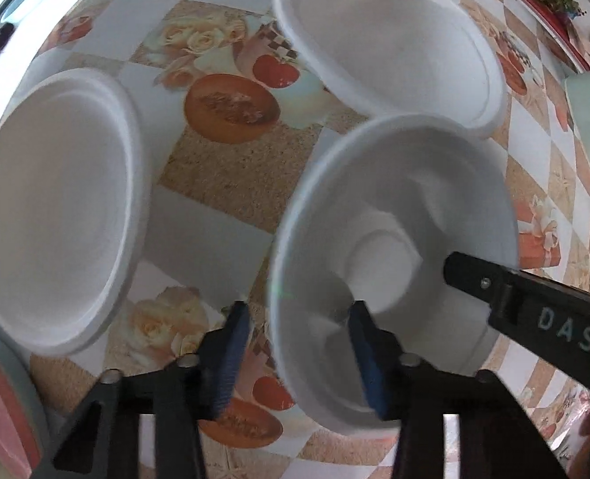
What's the depth of the surface at <505, 248> in this frame? It's about 122 mm away.
Depth to the surface at <318, 141>, please. Looks like 156 mm.
Give the depth of the surface at <157, 66> relative to the camera. Roughly 143 mm.
Camera-to-surface at <179, 319> range? About 145 mm from the camera.
